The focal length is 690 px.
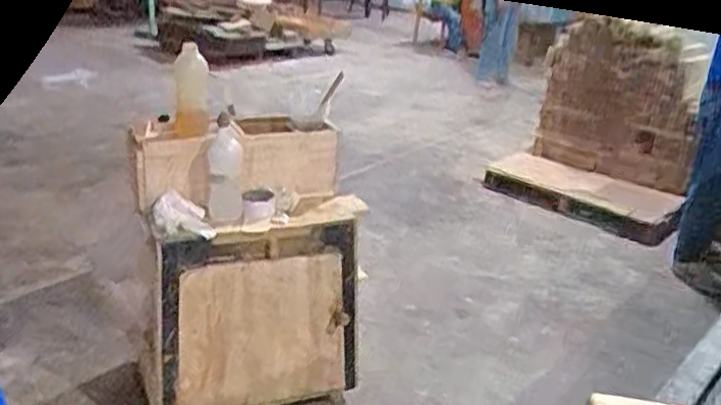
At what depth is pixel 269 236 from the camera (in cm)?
156.7

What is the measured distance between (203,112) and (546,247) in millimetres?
1470

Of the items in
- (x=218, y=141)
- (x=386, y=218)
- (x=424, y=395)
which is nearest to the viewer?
(x=218, y=141)

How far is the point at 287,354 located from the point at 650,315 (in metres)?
1.367

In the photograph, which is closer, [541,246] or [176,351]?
[176,351]

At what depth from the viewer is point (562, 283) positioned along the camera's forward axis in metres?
2.467

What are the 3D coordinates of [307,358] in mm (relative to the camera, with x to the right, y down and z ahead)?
(-135, 396, 1738)

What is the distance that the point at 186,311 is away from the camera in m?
1.560

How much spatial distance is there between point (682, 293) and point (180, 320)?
1.887m

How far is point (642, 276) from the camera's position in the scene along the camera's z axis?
2.588m

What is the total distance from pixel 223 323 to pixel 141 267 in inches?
9.01

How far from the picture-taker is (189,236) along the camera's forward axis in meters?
1.509

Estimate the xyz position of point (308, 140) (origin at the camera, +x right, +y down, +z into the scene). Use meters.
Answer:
(-0.120, -0.141, 1.566)

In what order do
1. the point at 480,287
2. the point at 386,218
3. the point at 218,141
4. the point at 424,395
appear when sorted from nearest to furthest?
the point at 218,141 → the point at 424,395 → the point at 480,287 → the point at 386,218

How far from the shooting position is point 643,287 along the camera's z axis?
2541 millimetres

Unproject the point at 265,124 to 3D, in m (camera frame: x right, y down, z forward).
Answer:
(-0.239, -0.195, 1.722)

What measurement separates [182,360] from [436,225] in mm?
1460

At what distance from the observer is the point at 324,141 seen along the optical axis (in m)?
1.581

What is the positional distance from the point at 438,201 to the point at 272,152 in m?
1.430

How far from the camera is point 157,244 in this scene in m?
1.490

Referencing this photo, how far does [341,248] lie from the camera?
158.4 centimetres

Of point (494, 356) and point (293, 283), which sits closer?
point (293, 283)

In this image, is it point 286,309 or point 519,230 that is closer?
point 286,309
